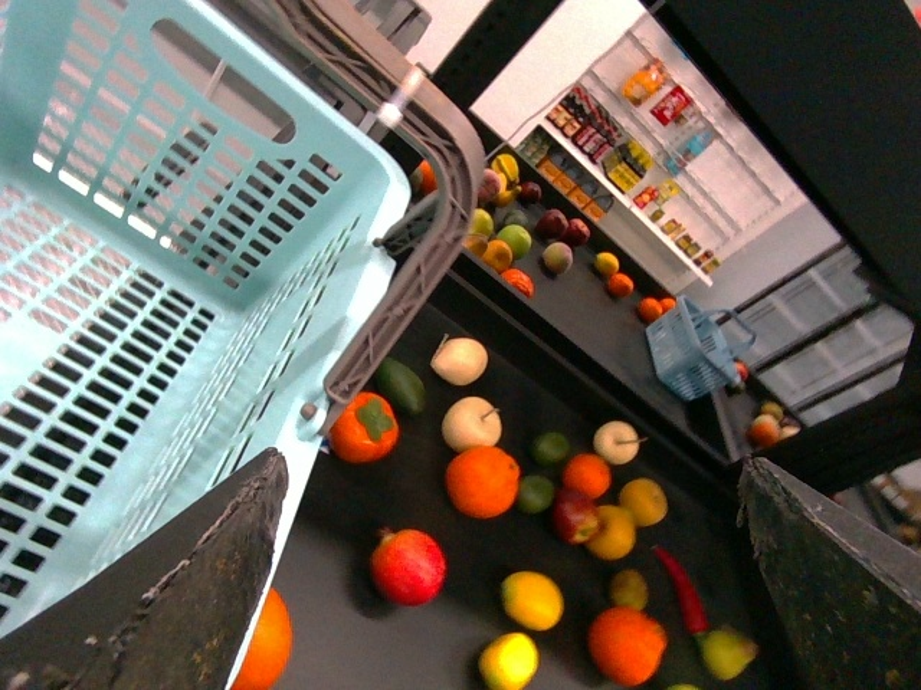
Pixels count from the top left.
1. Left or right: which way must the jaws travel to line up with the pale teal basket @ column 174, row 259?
left
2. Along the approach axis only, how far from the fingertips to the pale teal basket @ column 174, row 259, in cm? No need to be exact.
35 centimetres
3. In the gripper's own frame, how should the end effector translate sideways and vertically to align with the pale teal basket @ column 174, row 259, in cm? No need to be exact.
23 centimetres left, 9 centimetres down
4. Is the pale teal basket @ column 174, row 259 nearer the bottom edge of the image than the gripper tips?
no
